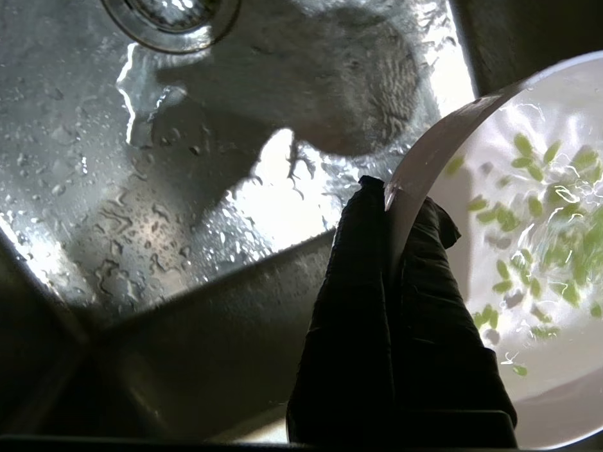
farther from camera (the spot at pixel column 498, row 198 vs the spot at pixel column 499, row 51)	The spot at pixel column 499, row 51
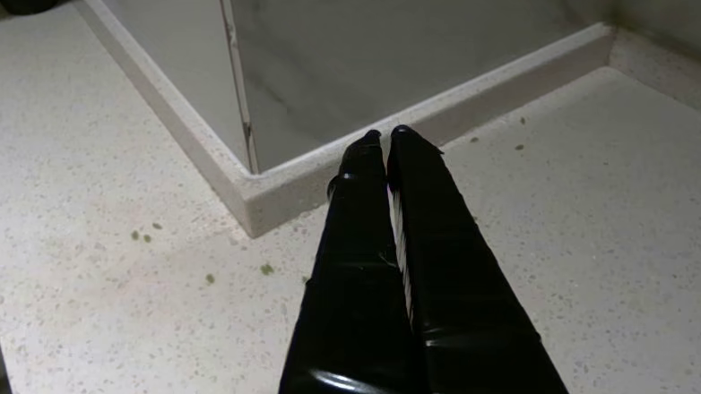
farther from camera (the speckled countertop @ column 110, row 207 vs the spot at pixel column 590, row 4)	The spot at pixel column 590, row 4
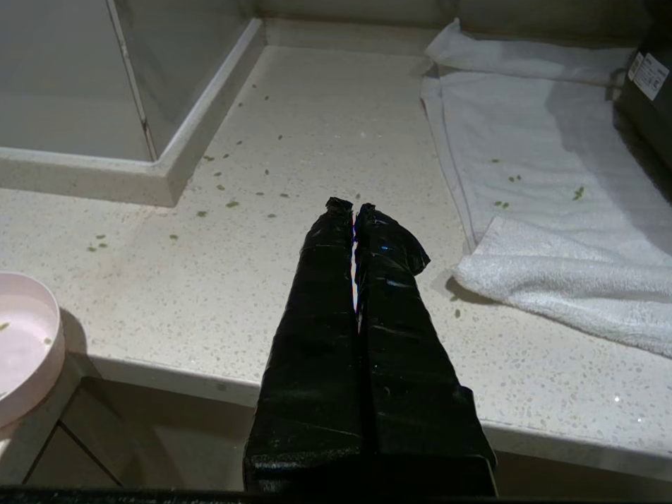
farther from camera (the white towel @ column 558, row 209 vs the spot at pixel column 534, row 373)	The white towel @ column 558, row 209
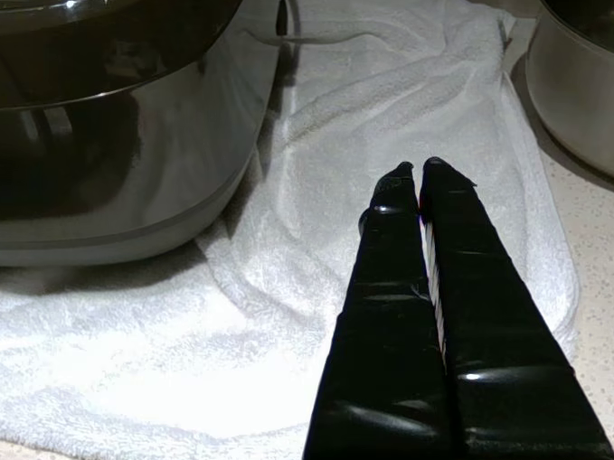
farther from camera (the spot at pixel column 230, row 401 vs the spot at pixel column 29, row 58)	The spot at pixel column 230, row 401
